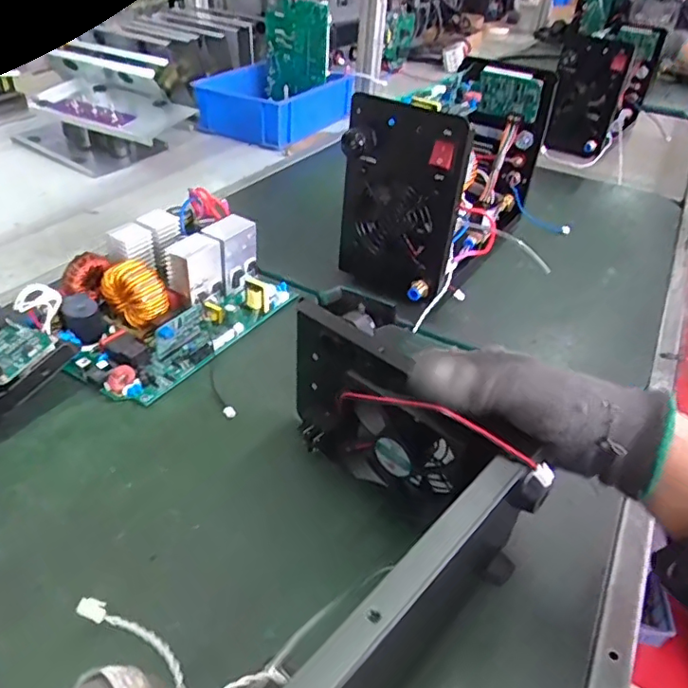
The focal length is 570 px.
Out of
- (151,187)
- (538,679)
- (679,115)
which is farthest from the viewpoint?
(679,115)

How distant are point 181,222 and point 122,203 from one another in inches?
9.86

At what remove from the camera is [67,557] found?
1.218 feet

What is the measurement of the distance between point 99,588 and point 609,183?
96.0cm

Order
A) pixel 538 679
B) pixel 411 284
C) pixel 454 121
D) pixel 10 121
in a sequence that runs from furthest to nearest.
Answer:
pixel 10 121 → pixel 411 284 → pixel 454 121 → pixel 538 679

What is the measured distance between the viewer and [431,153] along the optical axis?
530 millimetres

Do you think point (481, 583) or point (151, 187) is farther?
point (151, 187)

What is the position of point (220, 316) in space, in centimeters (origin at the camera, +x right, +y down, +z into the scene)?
(-12.5, -2.7, 57.4)

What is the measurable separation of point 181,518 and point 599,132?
1056 mm

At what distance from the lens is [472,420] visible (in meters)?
0.305

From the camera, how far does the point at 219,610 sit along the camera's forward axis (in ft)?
1.147

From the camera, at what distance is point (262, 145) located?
3.400 ft

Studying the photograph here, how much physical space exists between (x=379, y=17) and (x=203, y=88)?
0.383m

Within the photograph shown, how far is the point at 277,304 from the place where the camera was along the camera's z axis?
2.011ft

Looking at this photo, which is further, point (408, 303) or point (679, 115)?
point (679, 115)

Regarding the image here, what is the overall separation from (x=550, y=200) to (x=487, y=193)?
137mm

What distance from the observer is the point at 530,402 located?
296 millimetres

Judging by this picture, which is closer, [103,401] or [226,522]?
[226,522]

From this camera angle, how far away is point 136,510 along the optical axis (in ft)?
1.315

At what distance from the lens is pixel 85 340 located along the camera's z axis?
52.5cm

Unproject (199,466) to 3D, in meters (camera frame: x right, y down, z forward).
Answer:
(-0.111, 0.094, 0.435)

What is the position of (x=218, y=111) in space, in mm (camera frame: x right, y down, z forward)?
(-229, -425, 1038)

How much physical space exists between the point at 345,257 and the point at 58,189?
469 millimetres
